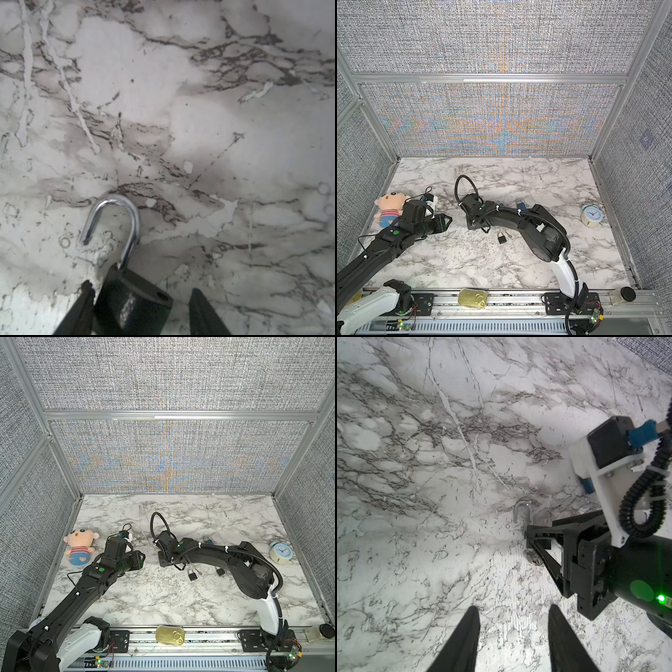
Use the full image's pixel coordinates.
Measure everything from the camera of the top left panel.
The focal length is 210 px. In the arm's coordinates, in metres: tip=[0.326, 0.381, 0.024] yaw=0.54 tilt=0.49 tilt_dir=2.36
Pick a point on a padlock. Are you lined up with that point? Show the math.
Padlock: at (130, 314)
Going straight down, the gripper lands at: (143, 302)
Offset right in the picture ≈ -0.004 m
Offset up in the picture ≈ 0.000 m
Picture right, in the arm's axes = (cos(yaw), sin(yaw)) = (cos(0.54), sin(0.54)) = (0.858, 0.514)
Picture up, in the arm's axes = (-sin(yaw), cos(yaw)) = (-0.514, 0.858)
Move = offset right × picture right + offset up × picture up = -0.004 × (0.858, 0.514) + 0.000 × (-0.514, 0.858) = (-0.003, -0.002) m
New position = tip + move = (0.326, 0.381) + (-0.003, -0.002) = (0.323, 0.379) m
Length of the move = √((-0.003)² + (-0.002)²) = 0.004 m
Lined up (within 0.02 m)? 0.004 < 0.02, so yes
